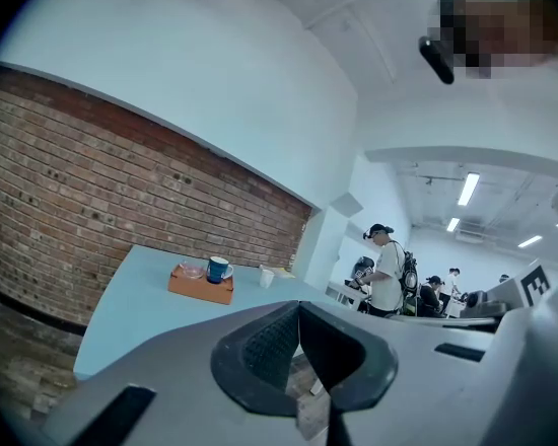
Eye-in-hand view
less depth (pixel <400, 286> vs pixel <214, 204>): pixel <214, 204>
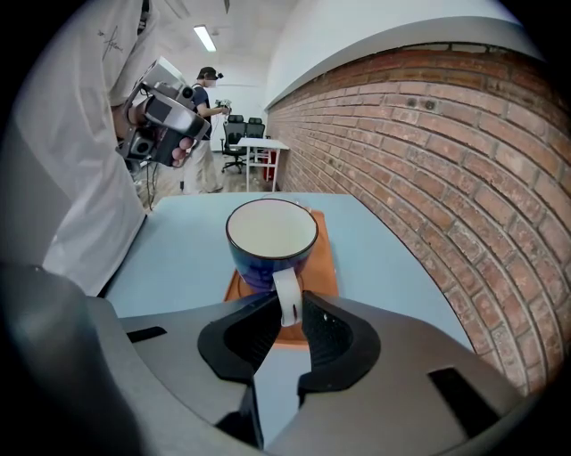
less depth (pixel <321, 113> vs pixel <194, 313>): pixel <194, 313>
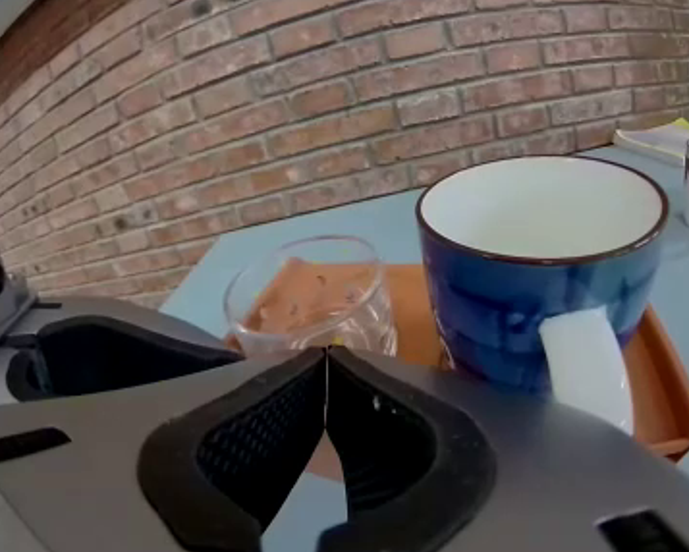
less depth (pixel <220, 2> vs pixel <97, 205>): pixel <220, 2>
